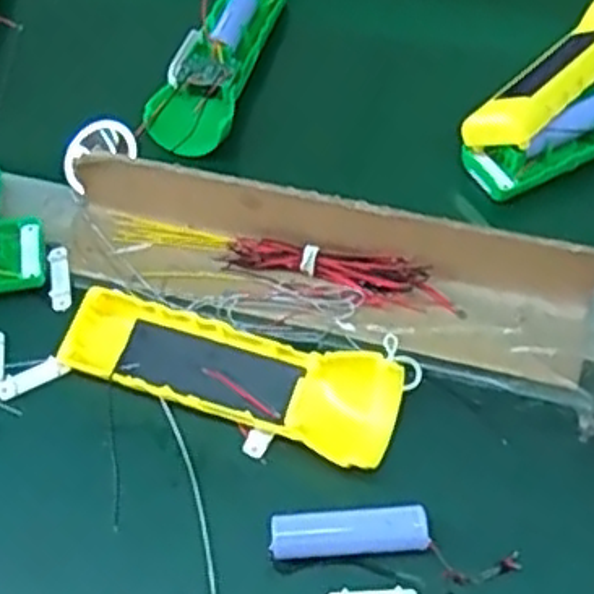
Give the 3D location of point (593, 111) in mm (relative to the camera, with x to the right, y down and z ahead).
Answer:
(169, -106, 528)

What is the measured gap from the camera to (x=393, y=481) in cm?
41.9

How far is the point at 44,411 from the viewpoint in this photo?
451 millimetres

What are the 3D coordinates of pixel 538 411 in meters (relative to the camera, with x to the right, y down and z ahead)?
(0.114, 0.054, 0.443)

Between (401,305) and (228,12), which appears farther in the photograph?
(228,12)

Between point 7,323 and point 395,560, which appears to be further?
point 7,323

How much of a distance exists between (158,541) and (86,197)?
0.674 ft

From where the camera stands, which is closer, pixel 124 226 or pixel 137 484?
pixel 137 484

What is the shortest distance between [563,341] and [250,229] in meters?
0.169

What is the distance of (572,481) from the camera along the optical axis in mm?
420

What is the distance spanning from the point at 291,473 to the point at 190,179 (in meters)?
0.161

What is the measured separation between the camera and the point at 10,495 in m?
0.426

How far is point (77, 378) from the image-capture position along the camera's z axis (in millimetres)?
458

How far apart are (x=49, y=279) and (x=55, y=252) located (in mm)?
18

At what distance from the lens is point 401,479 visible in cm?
42.0

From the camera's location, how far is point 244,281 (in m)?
0.483

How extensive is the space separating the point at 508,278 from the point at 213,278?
0.151m

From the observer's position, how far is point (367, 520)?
0.400 metres

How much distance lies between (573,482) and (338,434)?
0.107 metres

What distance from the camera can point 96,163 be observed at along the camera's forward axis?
49.1 centimetres

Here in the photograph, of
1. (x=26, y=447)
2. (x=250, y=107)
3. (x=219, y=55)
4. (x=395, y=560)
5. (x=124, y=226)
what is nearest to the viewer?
(x=395, y=560)

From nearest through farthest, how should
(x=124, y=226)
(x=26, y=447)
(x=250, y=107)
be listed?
1. (x=26, y=447)
2. (x=124, y=226)
3. (x=250, y=107)

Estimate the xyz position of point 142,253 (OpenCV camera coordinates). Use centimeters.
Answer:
(-8.5, -2.4, 50.4)
